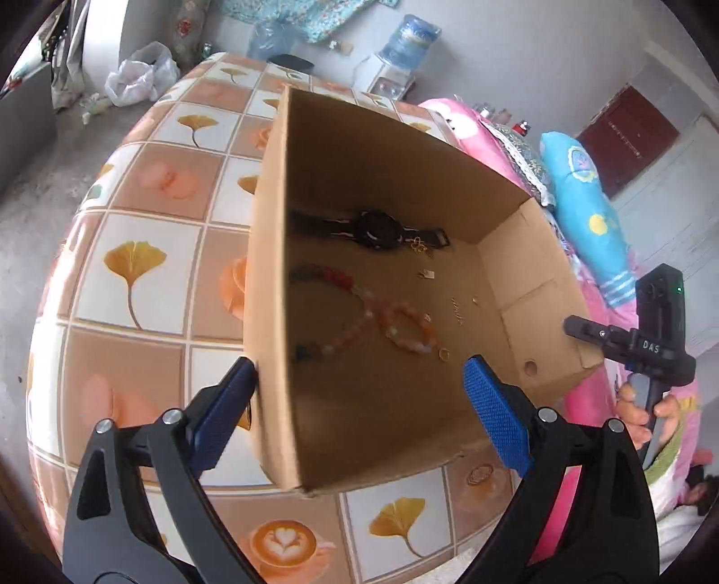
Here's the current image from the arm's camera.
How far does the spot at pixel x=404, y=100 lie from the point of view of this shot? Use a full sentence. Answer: From the viewpoint of this photo, the spot at pixel x=404, y=100 is 66.7 inches away.
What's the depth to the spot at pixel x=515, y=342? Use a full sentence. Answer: Seen from the camera, the spot at pixel x=515, y=342 lies at a depth of 11.4 inches.
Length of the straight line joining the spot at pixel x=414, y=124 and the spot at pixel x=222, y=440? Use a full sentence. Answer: From the spot at pixel x=414, y=124 to the spot at pixel x=222, y=440 it is 23.7 inches.
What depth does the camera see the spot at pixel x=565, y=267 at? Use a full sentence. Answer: Looking through the camera, the spot at pixel x=565, y=267 is about 9.5 inches away.
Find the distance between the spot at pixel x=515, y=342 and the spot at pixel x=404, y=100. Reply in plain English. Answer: Straight-line distance, the spot at pixel x=515, y=342 to the spot at pixel x=404, y=100: 79.3 inches.
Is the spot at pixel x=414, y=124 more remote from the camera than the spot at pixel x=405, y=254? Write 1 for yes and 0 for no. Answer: 1
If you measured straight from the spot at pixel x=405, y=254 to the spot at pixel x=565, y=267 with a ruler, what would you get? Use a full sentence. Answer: The segment joining the spot at pixel x=405, y=254 and the spot at pixel x=565, y=267 has a length of 7.2 inches.
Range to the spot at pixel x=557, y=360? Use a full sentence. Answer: Relative to the camera, the spot at pixel x=557, y=360 sits at a depth of 9.2 inches.
